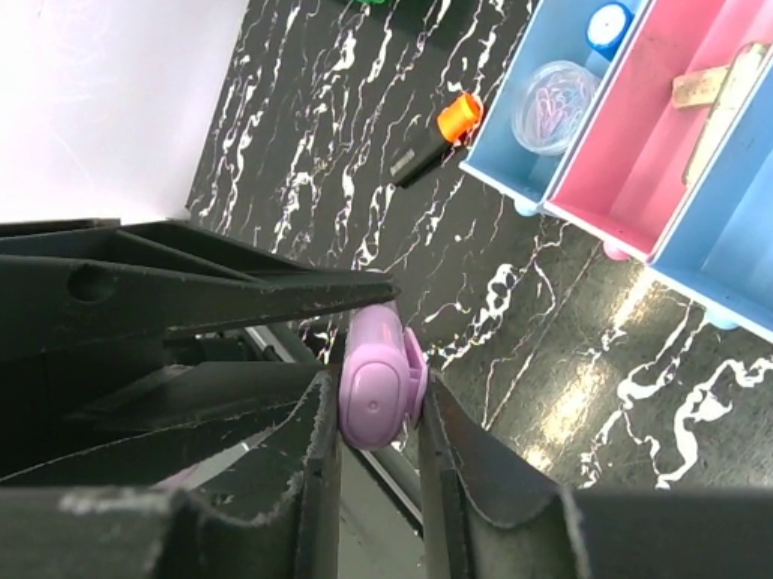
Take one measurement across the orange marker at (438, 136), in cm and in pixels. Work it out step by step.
Actual size ≈ 10.7 cm
Opposite edges: (390, 181), (477, 101)
Size in the image = √((477 - 390)² + (181 - 101)²) = 118 px
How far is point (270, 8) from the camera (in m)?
0.719
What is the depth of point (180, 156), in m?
0.859
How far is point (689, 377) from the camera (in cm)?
36.7
